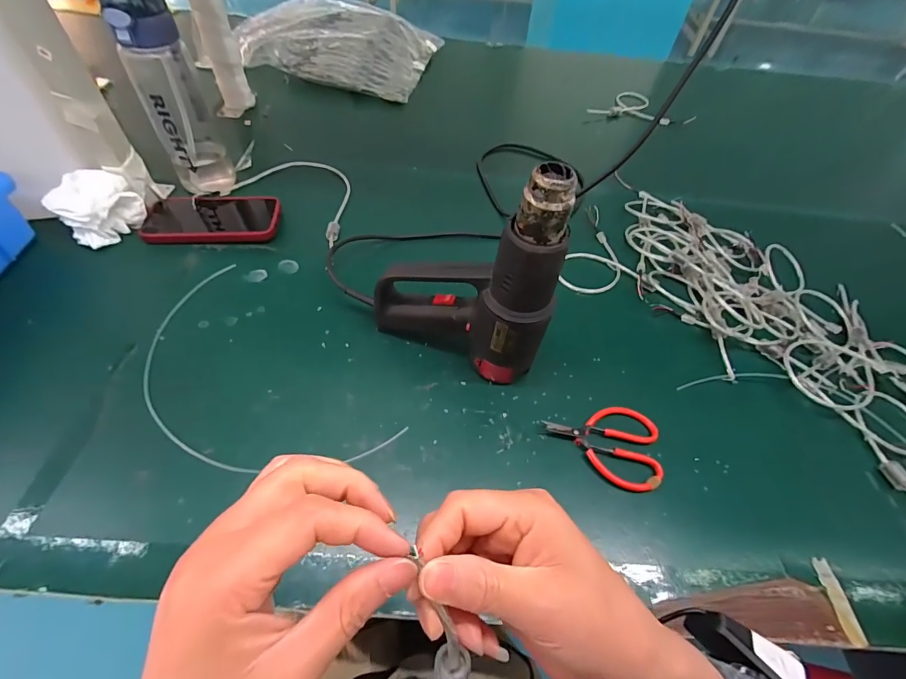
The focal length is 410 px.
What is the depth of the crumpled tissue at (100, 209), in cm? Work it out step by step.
Opposite edges: (62, 176), (121, 239)
Actual size ≈ 10.8 cm
Size in pixels = √((121 - 62)² + (239 - 176)²) = 86 px
Distance from the camera = focal length · actual size / size in pixels = 410 · 10.8 / 86 = 51.5 cm
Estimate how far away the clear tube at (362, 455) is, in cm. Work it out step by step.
Opposite edges: (184, 294), (360, 460)
Actual size ≈ 25.0 cm
Size in pixels = √((360 - 184)² + (460 - 294)²) = 242 px
Distance from the camera = focal length · actual size / size in pixels = 410 · 25.0 / 242 = 42.4 cm
